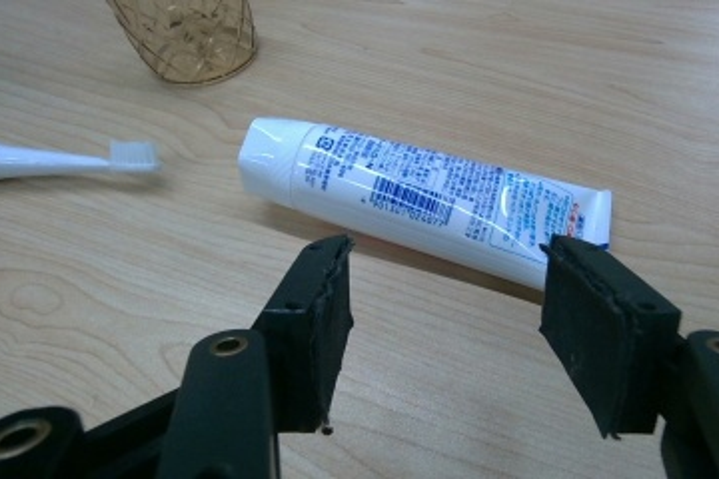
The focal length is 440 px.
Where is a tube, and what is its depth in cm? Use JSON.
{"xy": [418, 188], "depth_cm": 16.9}
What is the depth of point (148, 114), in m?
0.250
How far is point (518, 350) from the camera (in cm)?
16.0
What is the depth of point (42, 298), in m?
0.180
